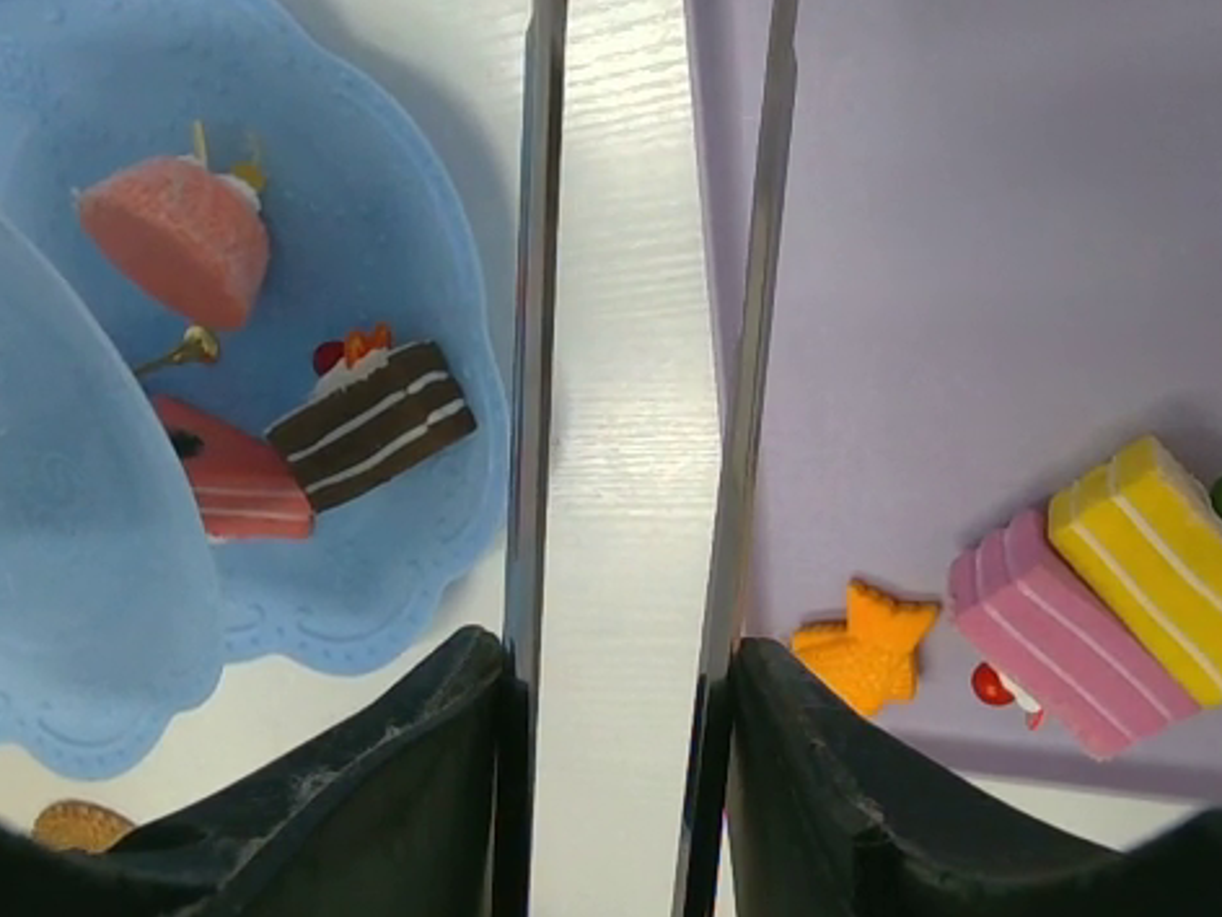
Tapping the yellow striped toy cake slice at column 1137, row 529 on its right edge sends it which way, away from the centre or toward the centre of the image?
Toward the centre
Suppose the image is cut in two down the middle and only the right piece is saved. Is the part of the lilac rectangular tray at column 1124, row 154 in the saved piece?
Yes
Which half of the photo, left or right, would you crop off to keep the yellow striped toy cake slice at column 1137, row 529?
Left
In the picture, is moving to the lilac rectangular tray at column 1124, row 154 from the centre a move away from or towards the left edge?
Away from
